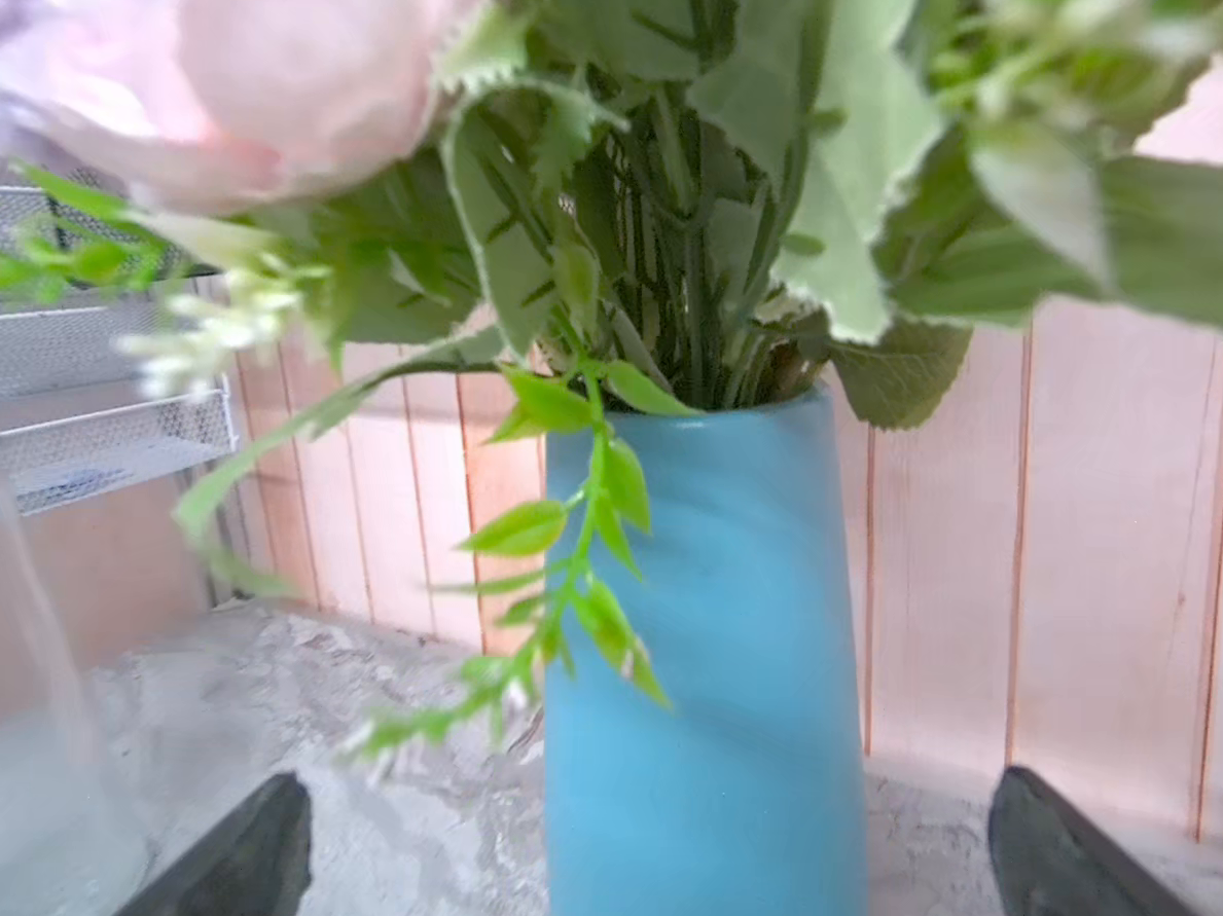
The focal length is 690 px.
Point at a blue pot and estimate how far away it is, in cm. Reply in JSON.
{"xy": [708, 878], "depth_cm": 15.4}
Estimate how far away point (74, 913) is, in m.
0.287
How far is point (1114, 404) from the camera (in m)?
0.304
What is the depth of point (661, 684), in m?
0.148
